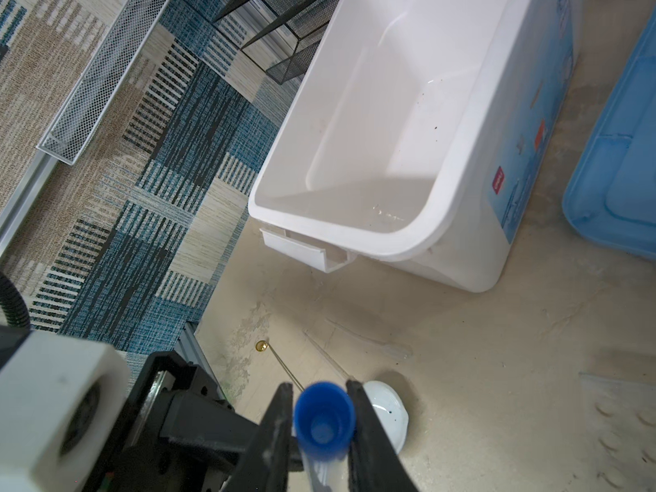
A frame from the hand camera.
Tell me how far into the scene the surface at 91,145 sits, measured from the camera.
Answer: Around 0.558 metres.
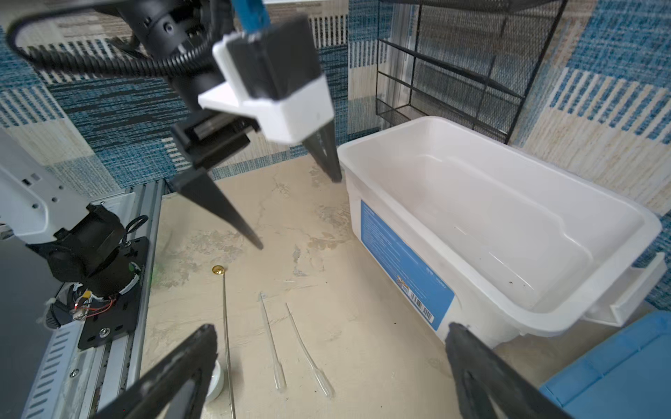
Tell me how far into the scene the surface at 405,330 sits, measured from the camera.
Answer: Around 0.347 metres.
